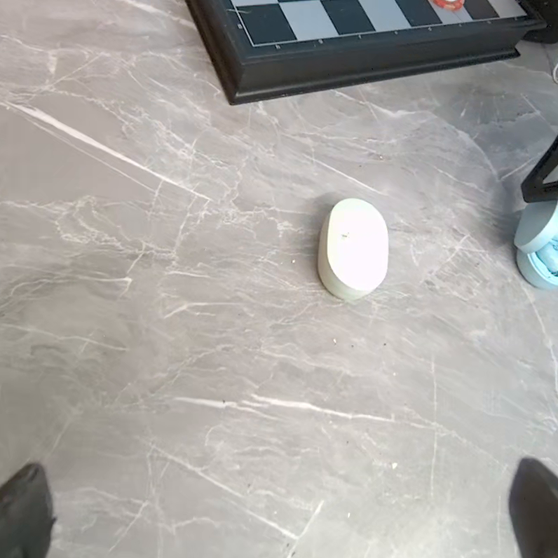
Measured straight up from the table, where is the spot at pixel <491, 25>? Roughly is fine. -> 4 cm.
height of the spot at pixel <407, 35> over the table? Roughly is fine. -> 4 cm.
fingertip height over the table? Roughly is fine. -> 16 cm.
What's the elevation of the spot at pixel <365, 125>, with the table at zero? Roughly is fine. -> 0 cm.
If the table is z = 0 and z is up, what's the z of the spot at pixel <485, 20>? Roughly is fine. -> 4 cm.
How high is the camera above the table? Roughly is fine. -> 26 cm.
